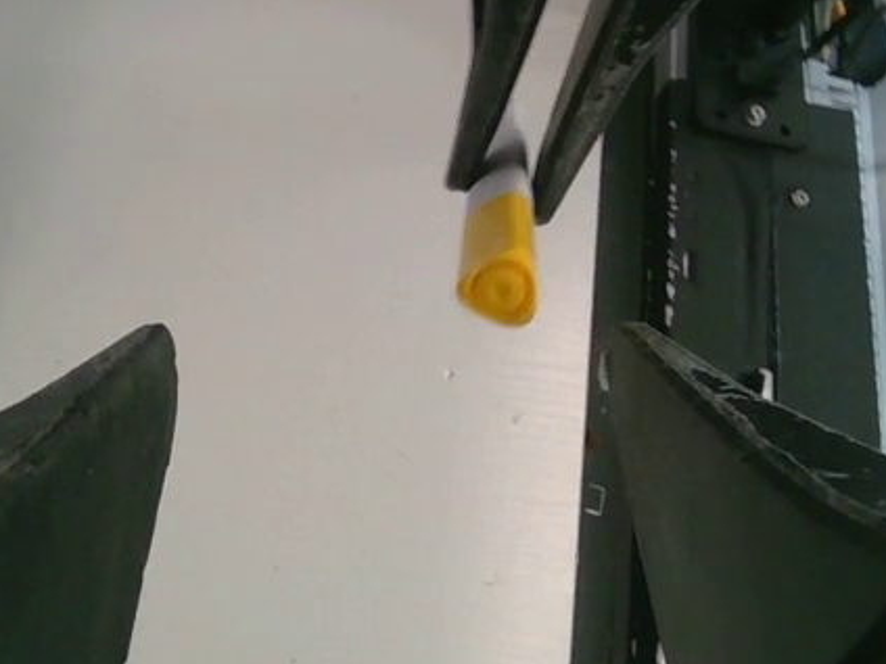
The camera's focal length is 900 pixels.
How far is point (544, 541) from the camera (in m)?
0.41
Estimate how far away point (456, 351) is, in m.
0.44
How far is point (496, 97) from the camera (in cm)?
16.4
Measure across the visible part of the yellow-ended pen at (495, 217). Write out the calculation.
Real size ≈ 1.2 cm
Edges: (467, 217), (533, 217)
Size in pixels = 533 - 467 = 66 px
